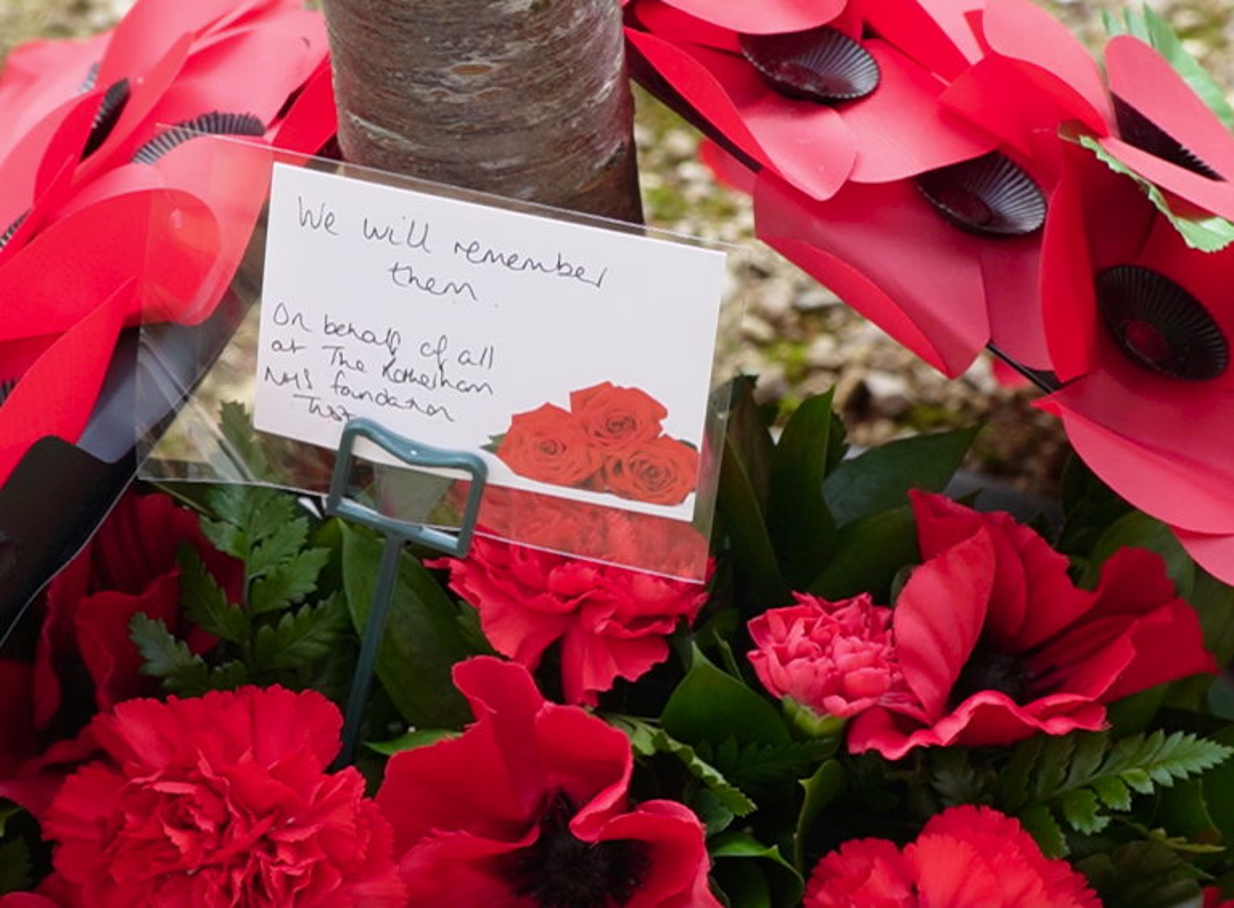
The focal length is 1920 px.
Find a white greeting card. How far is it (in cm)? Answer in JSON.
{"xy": [486, 335], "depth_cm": 41.5}
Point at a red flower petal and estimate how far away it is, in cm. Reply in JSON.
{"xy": [885, 263], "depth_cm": 44.6}
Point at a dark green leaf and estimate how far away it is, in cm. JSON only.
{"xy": [409, 635], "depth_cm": 47.1}
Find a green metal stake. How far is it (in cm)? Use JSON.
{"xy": [393, 544], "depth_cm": 43.2}
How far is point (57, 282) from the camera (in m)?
0.43
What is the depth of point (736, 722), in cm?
44.3
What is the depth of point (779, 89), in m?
0.46
